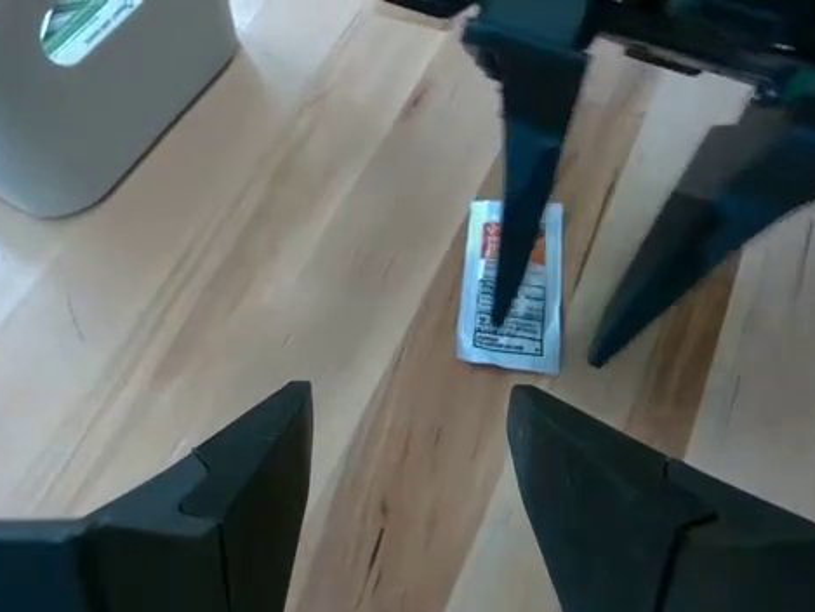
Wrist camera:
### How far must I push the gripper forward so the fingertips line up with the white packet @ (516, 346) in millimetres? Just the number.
68

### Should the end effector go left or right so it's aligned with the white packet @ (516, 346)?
right

